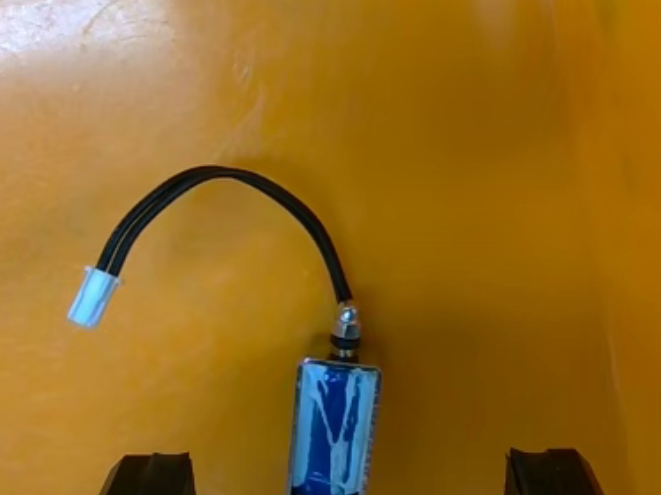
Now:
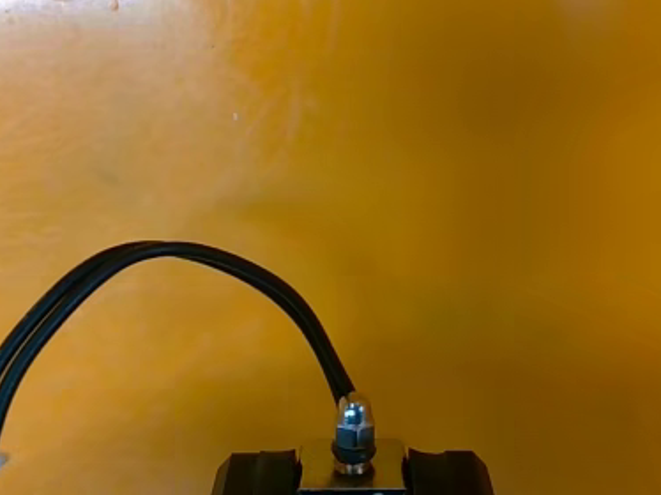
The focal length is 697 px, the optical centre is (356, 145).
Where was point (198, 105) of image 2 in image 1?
[151, 168]
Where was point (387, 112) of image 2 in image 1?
[311, 167]
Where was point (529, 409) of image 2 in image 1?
[449, 416]
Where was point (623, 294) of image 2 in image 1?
[525, 313]
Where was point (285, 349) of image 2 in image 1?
[234, 371]
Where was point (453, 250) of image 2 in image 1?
[374, 281]
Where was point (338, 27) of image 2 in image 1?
[265, 99]
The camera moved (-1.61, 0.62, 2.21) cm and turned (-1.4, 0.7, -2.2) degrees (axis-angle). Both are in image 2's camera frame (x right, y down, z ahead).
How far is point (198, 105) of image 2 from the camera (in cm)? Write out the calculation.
Match in image 1: (151, 168)
Lens distortion: small
With the camera's turn undone = (151, 168) rotated by (1.4, -0.7, 2.2) degrees = (141, 143)
Shift in x = 141 − 198 = -57 px
Pixels from centre = 141 − 356 = -215 px
Depth = (focal length × move right − pixels from centre × move ahead) / shift = (697 × (-1.61) − (-215) × 2.21) / (-57) = (-1122.17 − (-475.15)) / (-57) = -647.02 / (-57) = 11.4 cm
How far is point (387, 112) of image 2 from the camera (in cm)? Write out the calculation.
Match in image 1: (311, 167)
Lens distortion: small
With the camera's turn undone = (311, 167) rotated by (1.4, -0.7, 2.2) degrees = (302, 148)
Shift in x = 302 − 387 = -85 px
Pixels from centre = 302 − 356 = -54 px
Depth = (focal length × move right − pixels from centre × move ahead) / shift = (697 × (-1.61) − (-54) × 2.21) / (-85) = (-1122.17 − (-119.34)) / (-85) = -1002.83 / (-85) = 11.8 cm
